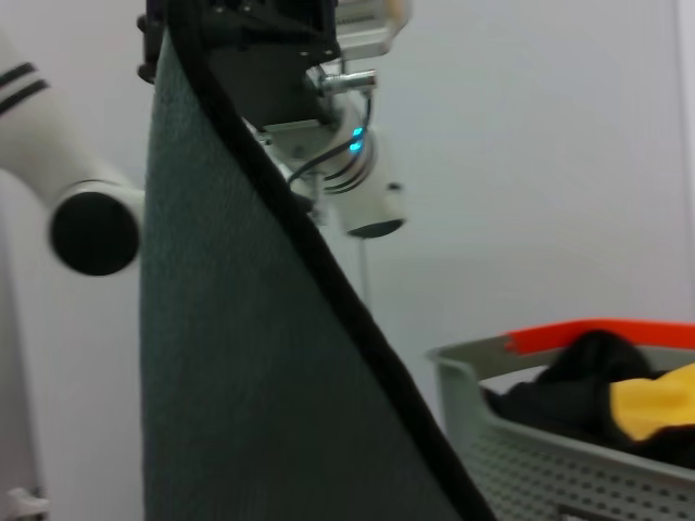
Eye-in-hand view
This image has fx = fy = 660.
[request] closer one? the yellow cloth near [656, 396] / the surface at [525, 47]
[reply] the yellow cloth near [656, 396]
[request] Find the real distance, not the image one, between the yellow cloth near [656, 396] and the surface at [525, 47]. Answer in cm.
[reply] about 43.7 centimetres
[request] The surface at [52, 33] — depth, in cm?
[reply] about 69.7 centimetres
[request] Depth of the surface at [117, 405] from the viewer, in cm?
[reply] about 73.4 centimetres
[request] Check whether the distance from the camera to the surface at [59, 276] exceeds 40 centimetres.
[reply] yes
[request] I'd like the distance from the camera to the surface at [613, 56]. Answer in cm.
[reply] about 76.8 centimetres
